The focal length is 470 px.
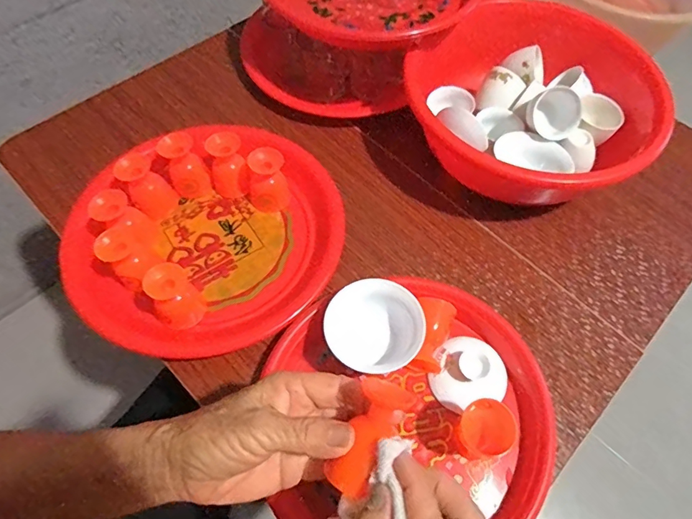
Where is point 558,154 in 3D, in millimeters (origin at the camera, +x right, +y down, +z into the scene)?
(230, -113, 486)

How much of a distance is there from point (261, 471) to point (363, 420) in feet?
0.242

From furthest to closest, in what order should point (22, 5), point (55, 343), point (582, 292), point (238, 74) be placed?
1. point (55, 343)
2. point (22, 5)
3. point (238, 74)
4. point (582, 292)

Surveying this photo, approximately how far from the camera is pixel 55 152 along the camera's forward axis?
0.583 meters

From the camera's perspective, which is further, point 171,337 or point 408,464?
point 171,337

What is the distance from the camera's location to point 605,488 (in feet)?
2.761

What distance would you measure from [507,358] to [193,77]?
0.524m

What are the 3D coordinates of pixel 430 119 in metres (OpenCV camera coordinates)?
(0.091, -0.150, 0.494)

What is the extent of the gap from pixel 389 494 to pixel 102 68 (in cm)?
88.1

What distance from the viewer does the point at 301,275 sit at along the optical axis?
0.466 meters

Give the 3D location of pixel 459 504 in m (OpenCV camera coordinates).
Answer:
(0.062, 0.133, 0.248)

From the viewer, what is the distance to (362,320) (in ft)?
1.360

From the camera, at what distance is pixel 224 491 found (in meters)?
0.288

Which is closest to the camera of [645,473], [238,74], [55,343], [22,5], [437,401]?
[437,401]

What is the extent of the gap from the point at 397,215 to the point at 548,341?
20.3cm

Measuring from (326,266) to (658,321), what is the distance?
0.332 metres

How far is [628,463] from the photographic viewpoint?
2.792 feet

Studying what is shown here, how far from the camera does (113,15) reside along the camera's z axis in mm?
808

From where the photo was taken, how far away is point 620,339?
0.433 meters

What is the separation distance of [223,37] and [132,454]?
562 mm

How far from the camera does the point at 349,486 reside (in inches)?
10.41

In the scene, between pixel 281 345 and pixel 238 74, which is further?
pixel 238 74

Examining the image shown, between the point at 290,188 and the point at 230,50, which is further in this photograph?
the point at 230,50
